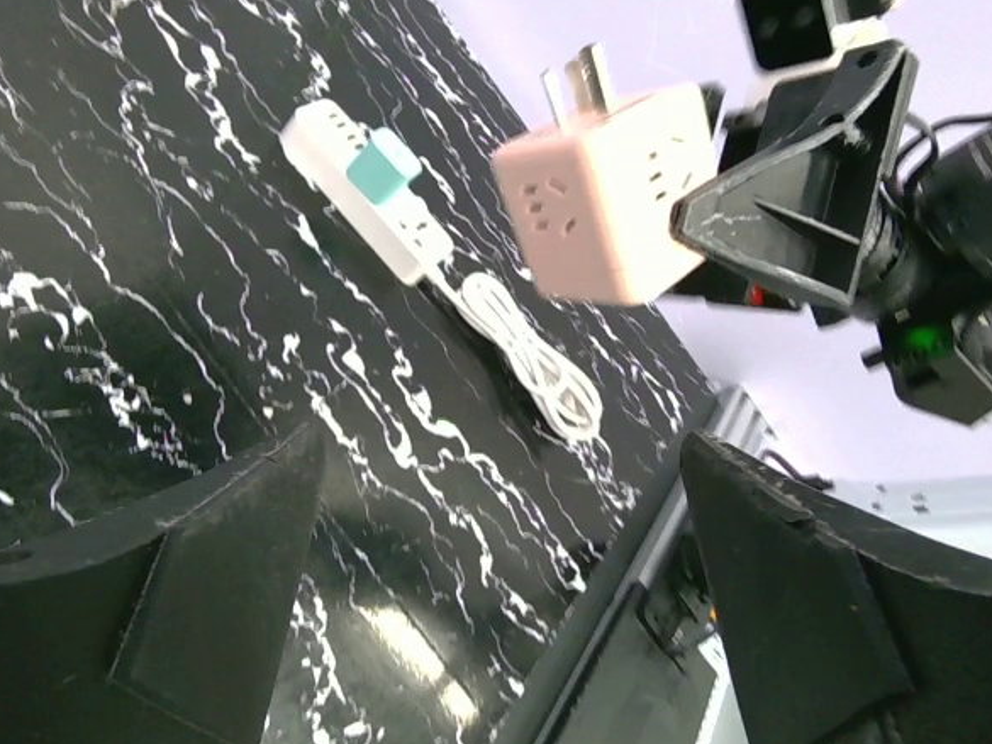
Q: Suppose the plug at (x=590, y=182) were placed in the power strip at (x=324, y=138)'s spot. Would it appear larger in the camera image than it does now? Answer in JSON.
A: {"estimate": "no"}
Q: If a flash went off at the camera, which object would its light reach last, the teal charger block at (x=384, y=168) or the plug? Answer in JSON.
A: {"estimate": "the teal charger block"}
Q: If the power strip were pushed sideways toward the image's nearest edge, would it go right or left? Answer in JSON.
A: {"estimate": "left"}
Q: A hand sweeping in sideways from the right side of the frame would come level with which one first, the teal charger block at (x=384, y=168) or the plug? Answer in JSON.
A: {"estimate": "the plug"}
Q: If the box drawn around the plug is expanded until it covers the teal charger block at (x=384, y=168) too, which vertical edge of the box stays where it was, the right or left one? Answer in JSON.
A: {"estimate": "right"}
